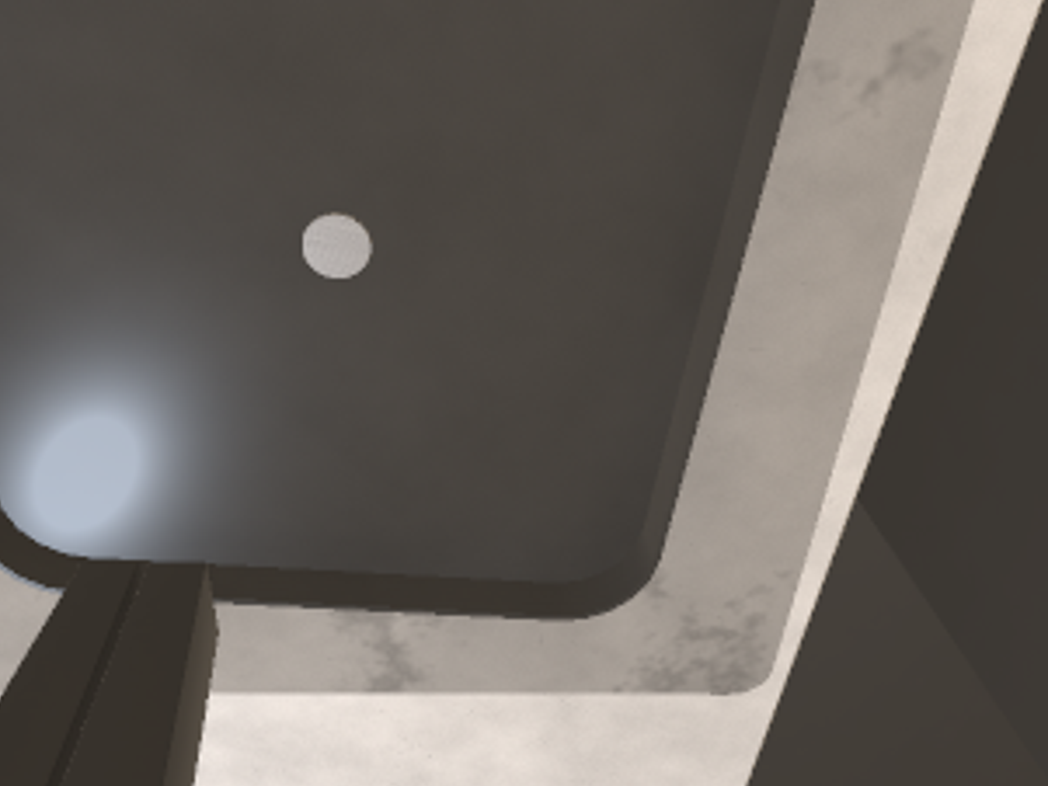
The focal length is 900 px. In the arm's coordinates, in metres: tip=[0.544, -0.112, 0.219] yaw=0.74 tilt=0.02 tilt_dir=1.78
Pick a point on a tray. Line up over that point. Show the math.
Tray: pixel (287, 67)
Spot straight below the gripper: (337, 95)
Gap right in the picture ≈ -0.014 m
Gap up in the picture ≈ 0.007 m
Picture right, in the arm's axes = (cos(yaw), sin(yaw)) = (cos(0.74), sin(0.74)) = (0.738, 0.674)
Picture up, in the arm's axes = (-sin(yaw), cos(yaw)) = (-0.674, 0.738)
Move = gap right × picture right + gap up × picture up = -0.014 × (0.738, 0.674) + 0.007 × (-0.674, 0.738) = (-0.015, -0.004) m
Goal = tip + move = (0.544, -0.112) + (-0.015, -0.004) = (0.529, -0.116) m
Distance to move = √((-0.015)² + (-0.004)²) = 0.016 m
Lined up to begin with (within 0.02 m)? 0.016 < 0.02, so yes
